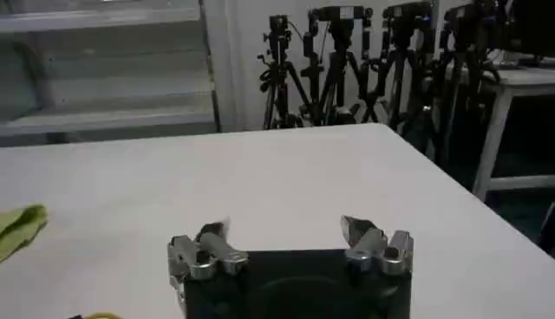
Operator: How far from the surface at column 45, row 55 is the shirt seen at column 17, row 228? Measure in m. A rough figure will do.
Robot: 1.40 metres
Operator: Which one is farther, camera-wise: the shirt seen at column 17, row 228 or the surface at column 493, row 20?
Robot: the surface at column 493, row 20
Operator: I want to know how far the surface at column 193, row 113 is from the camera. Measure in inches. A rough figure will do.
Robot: 44 inches
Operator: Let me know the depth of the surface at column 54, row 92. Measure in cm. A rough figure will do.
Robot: 142 centimetres
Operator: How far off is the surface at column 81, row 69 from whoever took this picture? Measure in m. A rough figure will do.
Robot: 1.39 metres
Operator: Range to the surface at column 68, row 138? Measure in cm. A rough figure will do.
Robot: 148 centimetres
